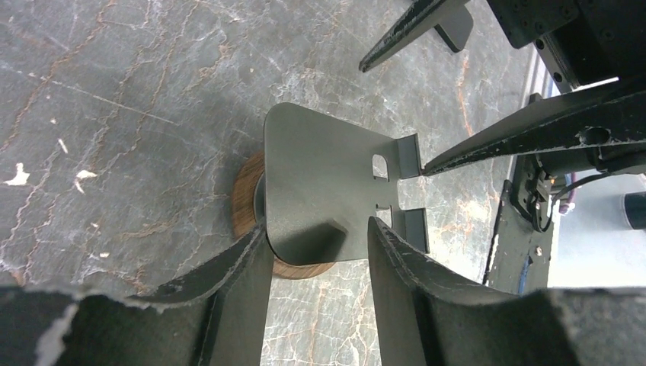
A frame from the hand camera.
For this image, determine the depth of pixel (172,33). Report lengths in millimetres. 206 mm.
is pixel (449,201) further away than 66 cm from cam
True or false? False.
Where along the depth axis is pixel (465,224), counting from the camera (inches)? 13 in.
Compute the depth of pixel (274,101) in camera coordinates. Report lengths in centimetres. 24 cm.
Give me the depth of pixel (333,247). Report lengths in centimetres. 14 cm.
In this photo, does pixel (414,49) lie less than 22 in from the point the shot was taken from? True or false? True.
